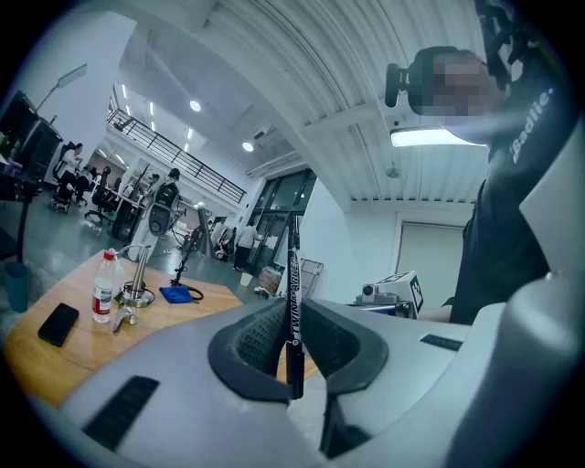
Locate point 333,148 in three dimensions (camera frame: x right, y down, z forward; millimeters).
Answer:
(570, -1200, 1740)

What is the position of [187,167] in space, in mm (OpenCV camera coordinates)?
(-3965, -2465, 4179)

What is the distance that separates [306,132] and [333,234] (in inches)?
79.08

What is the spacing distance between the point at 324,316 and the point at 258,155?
625.8 centimetres

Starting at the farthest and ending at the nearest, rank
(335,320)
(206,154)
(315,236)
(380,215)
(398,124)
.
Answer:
(206,154) > (315,236) > (380,215) > (398,124) > (335,320)

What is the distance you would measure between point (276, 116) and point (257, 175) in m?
5.11

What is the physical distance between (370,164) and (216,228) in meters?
5.83

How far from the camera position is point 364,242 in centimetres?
245.7

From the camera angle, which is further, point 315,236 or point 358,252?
point 315,236

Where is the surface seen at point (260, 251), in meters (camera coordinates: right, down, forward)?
(-1.113, 0.642, 4.560)

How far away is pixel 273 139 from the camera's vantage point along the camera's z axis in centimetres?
417.5

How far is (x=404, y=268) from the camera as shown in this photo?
1.95m

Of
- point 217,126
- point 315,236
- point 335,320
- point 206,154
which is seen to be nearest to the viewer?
point 335,320

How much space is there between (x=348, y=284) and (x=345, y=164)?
2.08 meters

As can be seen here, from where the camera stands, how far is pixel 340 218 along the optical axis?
2937 millimetres

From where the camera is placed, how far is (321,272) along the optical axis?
8.945 feet

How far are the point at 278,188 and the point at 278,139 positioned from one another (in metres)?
1.84

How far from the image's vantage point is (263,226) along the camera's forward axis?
16.417ft

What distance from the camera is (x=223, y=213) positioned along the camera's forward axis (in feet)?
19.01

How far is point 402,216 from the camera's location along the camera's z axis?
216.8 cm

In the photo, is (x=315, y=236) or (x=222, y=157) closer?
(x=315, y=236)

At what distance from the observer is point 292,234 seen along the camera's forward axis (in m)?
0.12
